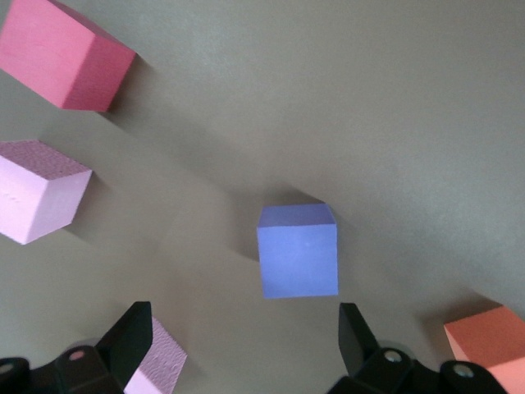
will need to grip the purple block at (296,234), how wide is it
Answer:
5.9 cm
The purple block at (296,234) vs the end pink block at (156,377), which is nearer the lens?
Answer:
the purple block
